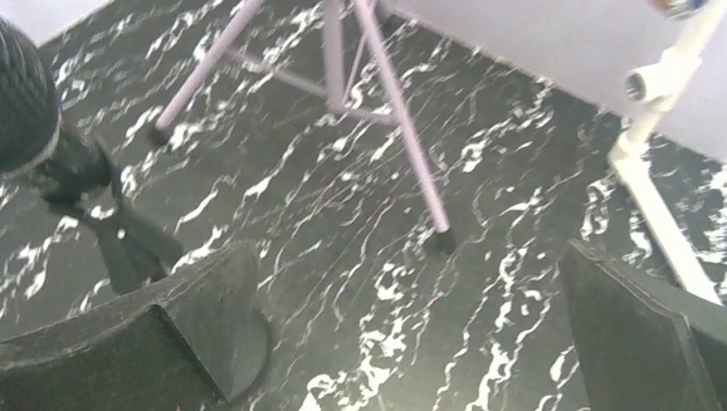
From the lens, the surface at (247, 33) is about 774 millimeters away.
The z-distance from the camera to the surface at (116, 45) is 756 millimeters.
The distance between the lens and the surface at (635, 346) is 96 millimeters.
